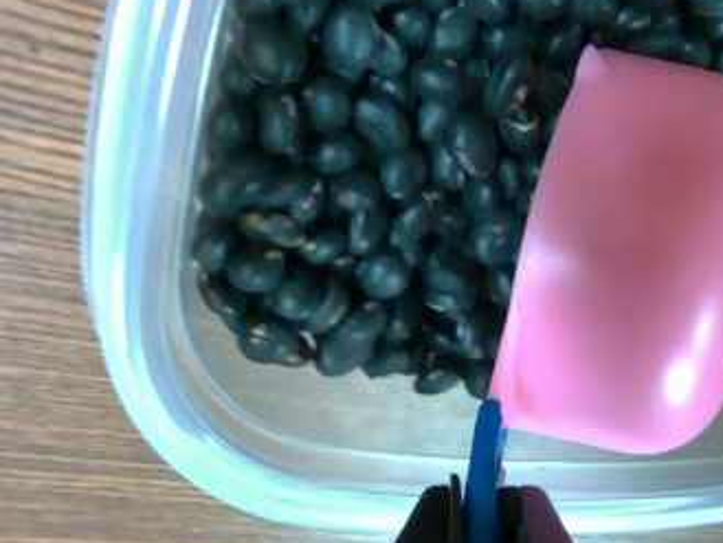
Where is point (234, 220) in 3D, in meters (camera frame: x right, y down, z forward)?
(-0.019, -0.008, 0.116)

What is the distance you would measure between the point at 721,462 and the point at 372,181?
197 millimetres

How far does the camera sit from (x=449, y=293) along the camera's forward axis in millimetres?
129

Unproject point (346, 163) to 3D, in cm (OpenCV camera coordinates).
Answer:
(-0.2, -1.7, 11.7)

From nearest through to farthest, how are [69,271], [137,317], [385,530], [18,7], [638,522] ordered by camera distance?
1. [137,317]
2. [18,7]
3. [69,271]
4. [385,530]
5. [638,522]

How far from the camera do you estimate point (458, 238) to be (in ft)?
0.418

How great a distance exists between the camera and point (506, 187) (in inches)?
4.80

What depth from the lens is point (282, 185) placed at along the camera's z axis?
0.376ft

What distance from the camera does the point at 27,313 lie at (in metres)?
0.169

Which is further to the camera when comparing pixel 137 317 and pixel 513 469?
pixel 513 469

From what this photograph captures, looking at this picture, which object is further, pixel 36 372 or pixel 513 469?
pixel 513 469

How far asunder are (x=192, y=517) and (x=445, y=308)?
0.109 metres

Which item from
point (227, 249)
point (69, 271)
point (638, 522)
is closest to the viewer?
point (227, 249)

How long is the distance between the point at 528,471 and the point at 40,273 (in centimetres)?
14.6

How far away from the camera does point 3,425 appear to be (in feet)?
0.586

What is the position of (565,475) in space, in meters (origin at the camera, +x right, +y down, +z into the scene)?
(0.066, 0.066, 0.224)

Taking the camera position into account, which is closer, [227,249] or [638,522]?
[227,249]

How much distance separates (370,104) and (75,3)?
0.223 ft

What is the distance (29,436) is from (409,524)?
0.425 feet

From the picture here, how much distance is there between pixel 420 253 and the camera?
0.414 feet

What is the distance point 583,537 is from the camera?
24.2 cm

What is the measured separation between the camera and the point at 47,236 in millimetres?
162

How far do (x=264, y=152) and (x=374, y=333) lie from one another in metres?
0.038
